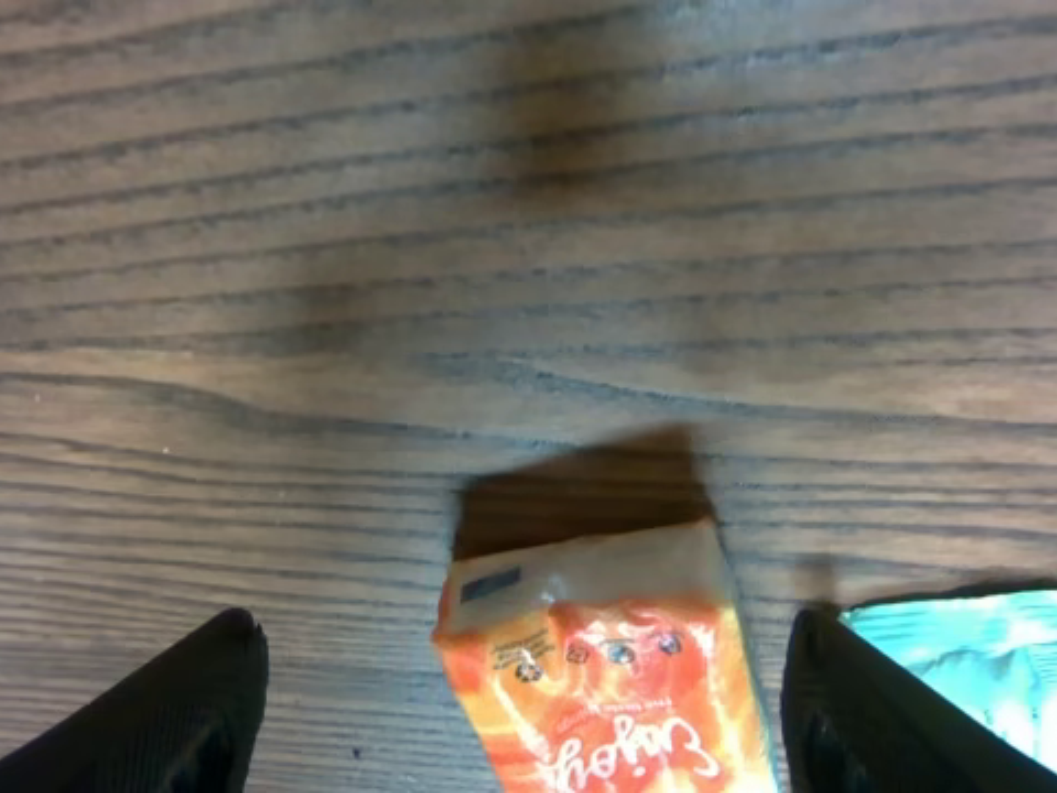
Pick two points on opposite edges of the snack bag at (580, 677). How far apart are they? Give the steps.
Actual span ≈ 4.8 cm
Edge pixels: (457, 694), (745, 655)
Span in the image = sqrt((745 - 457)^2 + (694 - 655)^2) = 291 px
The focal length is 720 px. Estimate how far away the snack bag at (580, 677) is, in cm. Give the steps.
Distance from the camera = focal length * actual span / span in the image = 720 * 4.8 / 291 = 11.9 cm
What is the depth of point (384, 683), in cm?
15.8
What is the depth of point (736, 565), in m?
0.138
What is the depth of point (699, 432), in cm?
12.7
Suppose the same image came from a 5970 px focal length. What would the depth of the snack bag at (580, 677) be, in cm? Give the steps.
Distance from the camera = focal length * actual span / span in the image = 5970 * 4.8 / 291 = 98.5 cm
